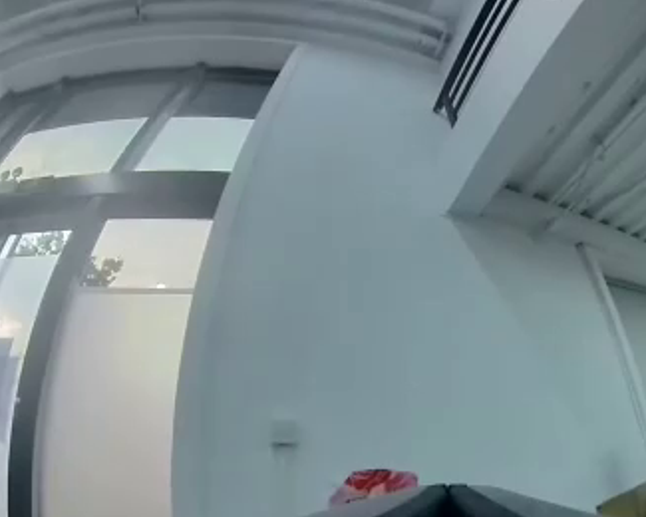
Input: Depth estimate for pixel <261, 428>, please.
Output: 0.99m.
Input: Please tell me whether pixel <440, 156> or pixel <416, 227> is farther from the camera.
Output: Pixel <440, 156>.
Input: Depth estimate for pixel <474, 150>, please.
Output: 1.48m.
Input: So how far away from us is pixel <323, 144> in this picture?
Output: 1.99m.
